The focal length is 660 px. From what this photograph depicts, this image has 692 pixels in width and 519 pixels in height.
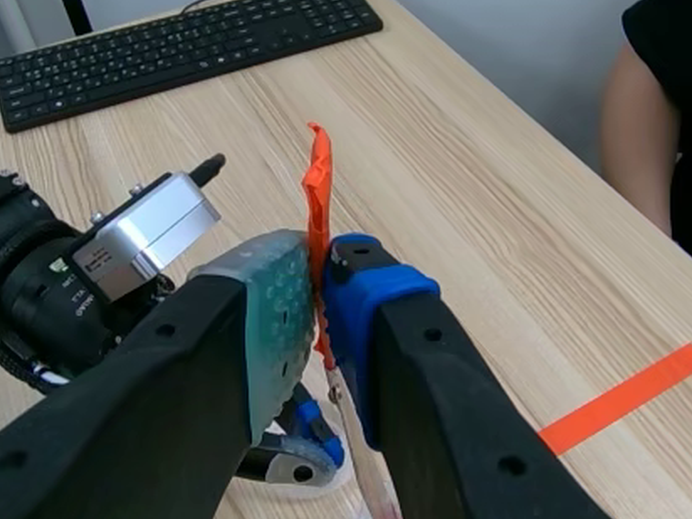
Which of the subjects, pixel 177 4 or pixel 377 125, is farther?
pixel 177 4

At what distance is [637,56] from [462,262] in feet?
1.15

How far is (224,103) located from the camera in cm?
68.7

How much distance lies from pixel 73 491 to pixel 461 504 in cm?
3.8

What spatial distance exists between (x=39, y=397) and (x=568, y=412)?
0.38 metres

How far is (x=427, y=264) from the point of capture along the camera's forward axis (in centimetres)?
54.1

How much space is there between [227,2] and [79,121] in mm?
232

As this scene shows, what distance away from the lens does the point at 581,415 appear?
17.72 inches

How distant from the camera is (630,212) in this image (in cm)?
56.8

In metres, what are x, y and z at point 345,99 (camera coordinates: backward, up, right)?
(-0.682, 0.166, 0.000)

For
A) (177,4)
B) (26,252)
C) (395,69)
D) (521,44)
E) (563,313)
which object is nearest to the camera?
(26,252)

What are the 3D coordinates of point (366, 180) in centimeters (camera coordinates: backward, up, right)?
(-60.6, 7.3, 2.0)

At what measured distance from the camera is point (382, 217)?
0.58 metres

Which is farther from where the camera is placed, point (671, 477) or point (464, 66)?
point (464, 66)

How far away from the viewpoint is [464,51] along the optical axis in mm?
918

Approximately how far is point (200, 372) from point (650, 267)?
515mm

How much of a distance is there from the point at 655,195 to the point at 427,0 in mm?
406

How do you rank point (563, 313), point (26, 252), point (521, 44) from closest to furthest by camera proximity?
1. point (26, 252)
2. point (563, 313)
3. point (521, 44)

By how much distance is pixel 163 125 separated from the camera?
0.67m

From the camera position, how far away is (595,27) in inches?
33.58

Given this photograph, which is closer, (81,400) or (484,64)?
(81,400)

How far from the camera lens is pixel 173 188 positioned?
0.805 ft

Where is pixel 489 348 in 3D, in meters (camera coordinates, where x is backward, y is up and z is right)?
(-0.489, -0.067, 0.108)
